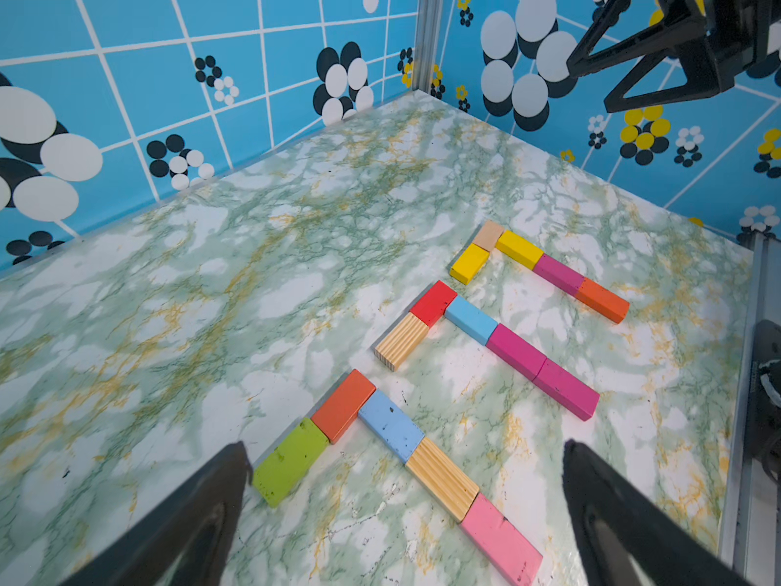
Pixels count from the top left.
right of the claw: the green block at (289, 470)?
no

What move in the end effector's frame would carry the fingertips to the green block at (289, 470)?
3.6 in left, 6.8 in down and 4.5 in forward

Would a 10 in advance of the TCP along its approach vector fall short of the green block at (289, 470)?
no

